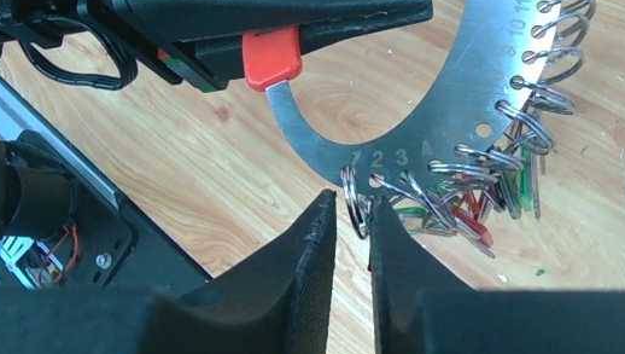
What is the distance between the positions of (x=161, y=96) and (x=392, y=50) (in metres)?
0.234

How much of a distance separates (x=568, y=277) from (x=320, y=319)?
277mm

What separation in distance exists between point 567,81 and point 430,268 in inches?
12.40

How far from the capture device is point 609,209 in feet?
1.063

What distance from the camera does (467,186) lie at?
13.4 centimetres

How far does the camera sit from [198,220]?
18.48 inches

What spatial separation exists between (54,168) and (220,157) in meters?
0.173

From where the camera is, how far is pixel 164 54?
0.568 ft

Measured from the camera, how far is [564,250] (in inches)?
13.12

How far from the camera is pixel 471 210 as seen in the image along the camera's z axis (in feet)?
0.454

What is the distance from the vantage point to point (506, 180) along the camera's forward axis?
13.4cm

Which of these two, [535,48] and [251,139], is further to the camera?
[251,139]

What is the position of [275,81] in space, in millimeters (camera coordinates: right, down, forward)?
(-10, -28, 154)

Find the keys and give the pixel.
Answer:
[479, 227]

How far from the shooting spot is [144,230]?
0.493 m

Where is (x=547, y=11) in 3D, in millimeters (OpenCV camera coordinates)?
(64, -45, 132)

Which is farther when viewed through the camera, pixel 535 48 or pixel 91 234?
pixel 91 234

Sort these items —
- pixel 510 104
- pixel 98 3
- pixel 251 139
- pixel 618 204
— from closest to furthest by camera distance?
pixel 510 104 < pixel 98 3 < pixel 618 204 < pixel 251 139

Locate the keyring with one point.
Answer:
(494, 6)
